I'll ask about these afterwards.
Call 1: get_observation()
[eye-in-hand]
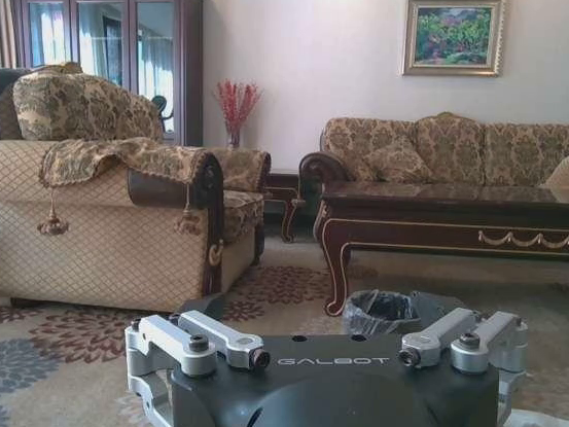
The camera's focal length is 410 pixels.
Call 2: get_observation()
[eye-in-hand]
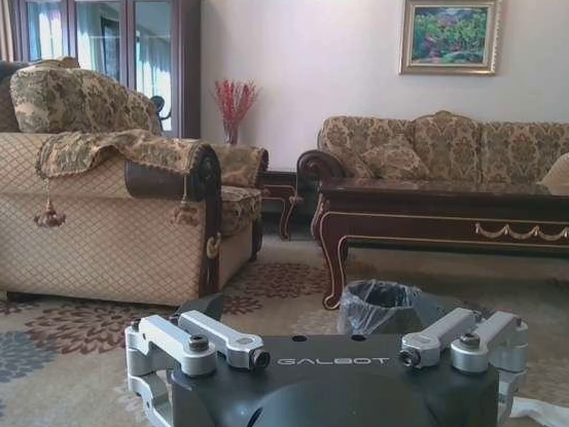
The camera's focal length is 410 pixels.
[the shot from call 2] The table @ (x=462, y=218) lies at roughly 157cm from the camera.
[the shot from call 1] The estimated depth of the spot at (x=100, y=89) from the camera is 189cm.
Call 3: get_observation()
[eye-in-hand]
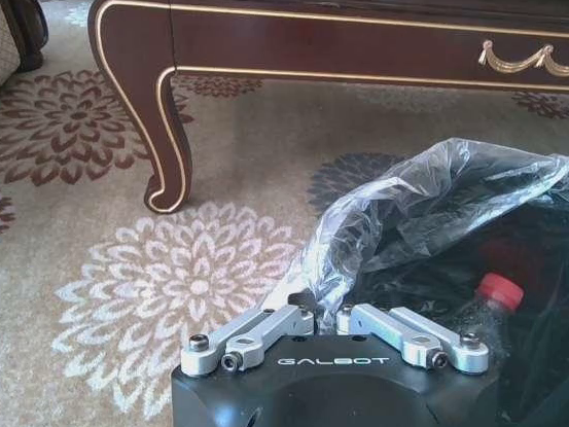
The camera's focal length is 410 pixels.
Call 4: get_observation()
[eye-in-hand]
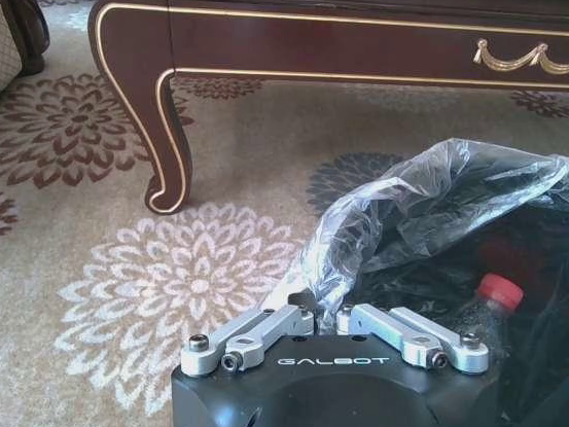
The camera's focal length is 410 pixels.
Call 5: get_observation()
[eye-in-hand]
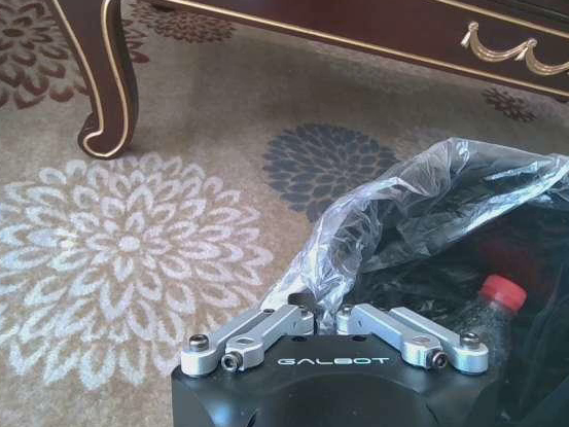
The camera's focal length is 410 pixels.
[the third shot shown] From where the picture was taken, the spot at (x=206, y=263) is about 77cm away.
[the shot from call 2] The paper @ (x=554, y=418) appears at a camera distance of 97cm.
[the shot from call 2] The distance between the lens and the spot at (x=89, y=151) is 138cm.
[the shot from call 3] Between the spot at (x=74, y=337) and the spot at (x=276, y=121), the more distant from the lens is the spot at (x=276, y=121).
